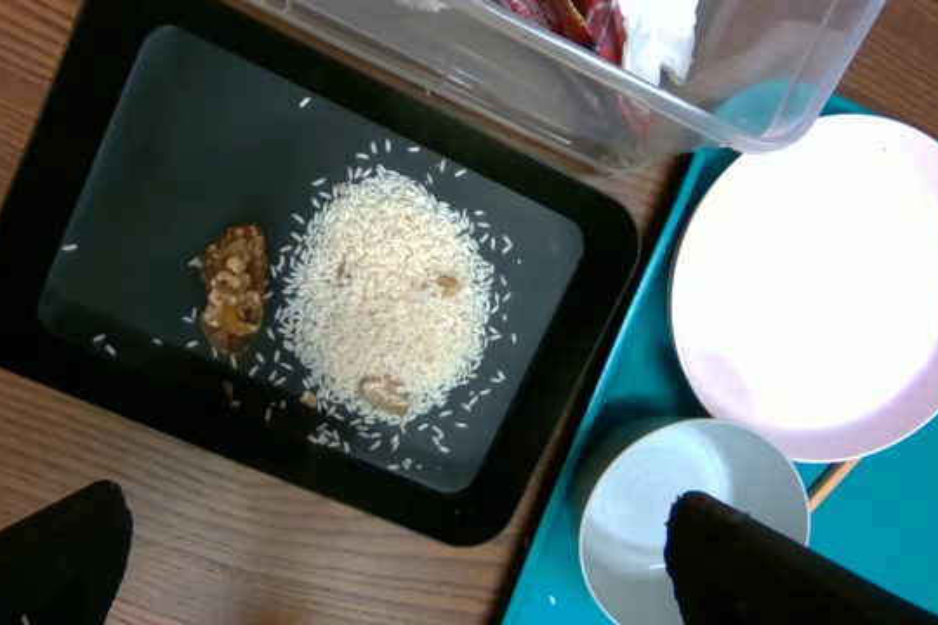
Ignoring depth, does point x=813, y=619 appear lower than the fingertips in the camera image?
yes
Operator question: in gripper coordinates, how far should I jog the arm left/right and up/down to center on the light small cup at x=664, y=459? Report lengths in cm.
14.8 cm right, then 14.0 cm down
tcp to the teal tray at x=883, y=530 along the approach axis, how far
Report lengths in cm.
17.9 cm
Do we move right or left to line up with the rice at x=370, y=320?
left
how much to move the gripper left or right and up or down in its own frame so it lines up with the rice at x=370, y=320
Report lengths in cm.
1.6 cm left, then 6.0 cm down
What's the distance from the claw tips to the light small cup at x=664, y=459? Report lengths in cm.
27.0 cm
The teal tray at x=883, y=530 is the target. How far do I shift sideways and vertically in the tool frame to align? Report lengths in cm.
29.6 cm right, then 19.8 cm down
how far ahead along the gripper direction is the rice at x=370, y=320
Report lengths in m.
0.192 m
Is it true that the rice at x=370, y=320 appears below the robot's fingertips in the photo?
no
